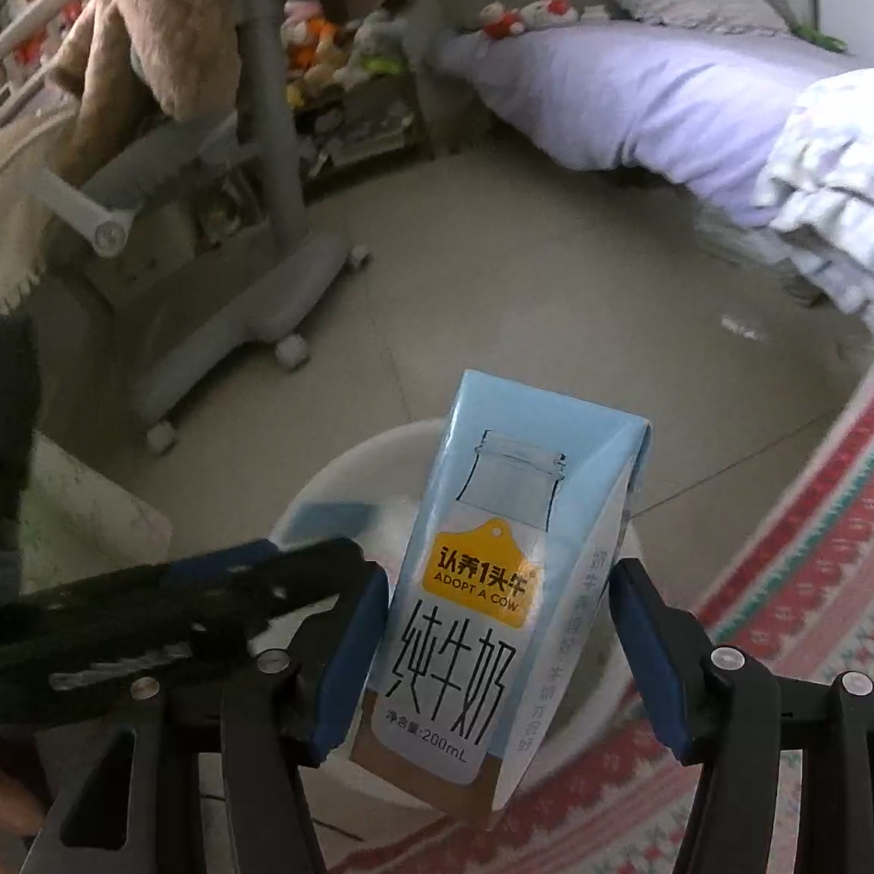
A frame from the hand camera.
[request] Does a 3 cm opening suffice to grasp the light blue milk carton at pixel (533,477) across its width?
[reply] no
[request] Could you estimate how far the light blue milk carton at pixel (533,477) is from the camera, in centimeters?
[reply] approximately 10.3 cm
